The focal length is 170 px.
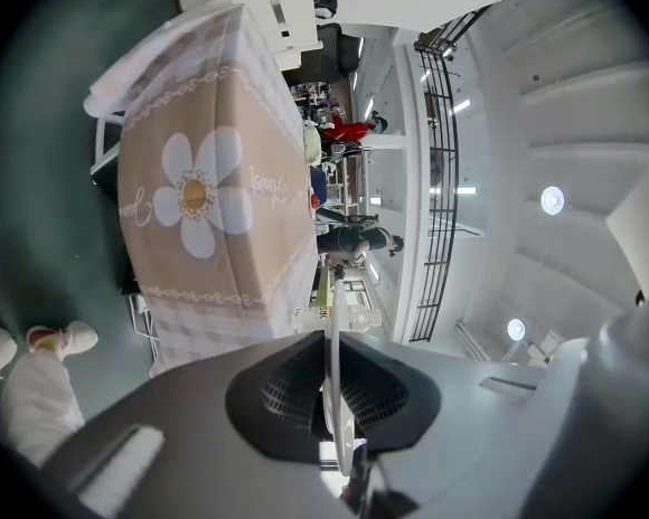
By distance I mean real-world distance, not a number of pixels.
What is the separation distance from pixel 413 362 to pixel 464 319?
20.582 ft

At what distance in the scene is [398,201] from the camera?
11.203 feet

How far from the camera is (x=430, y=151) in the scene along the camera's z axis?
2677 millimetres

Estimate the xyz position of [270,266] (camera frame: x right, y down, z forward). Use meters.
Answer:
(-0.085, 0.012, 0.260)

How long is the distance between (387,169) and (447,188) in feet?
4.847

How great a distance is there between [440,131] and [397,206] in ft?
6.142

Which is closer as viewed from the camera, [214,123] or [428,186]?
[214,123]

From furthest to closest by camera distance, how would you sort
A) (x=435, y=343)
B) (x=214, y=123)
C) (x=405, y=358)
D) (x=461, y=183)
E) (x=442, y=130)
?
1. (x=435, y=343)
2. (x=461, y=183)
3. (x=442, y=130)
4. (x=214, y=123)
5. (x=405, y=358)

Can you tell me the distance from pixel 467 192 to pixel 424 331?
4.010m

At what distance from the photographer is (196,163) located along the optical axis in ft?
0.536

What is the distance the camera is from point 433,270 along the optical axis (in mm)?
3640

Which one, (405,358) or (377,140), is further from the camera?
(377,140)

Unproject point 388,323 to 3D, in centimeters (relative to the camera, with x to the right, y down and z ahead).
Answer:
(189.7, 193.7, 470.6)

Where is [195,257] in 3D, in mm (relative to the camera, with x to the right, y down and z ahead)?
(-186, 0, 211)

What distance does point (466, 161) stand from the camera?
2.819m

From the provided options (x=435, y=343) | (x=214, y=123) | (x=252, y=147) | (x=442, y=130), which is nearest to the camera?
(x=214, y=123)

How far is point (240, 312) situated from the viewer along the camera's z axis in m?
0.245

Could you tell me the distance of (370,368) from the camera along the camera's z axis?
0.071 metres

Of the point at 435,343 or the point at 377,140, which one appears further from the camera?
the point at 435,343

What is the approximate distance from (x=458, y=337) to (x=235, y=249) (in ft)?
21.053

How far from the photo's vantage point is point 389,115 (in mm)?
2811

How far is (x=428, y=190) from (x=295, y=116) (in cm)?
323.8

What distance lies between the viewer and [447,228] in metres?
3.229
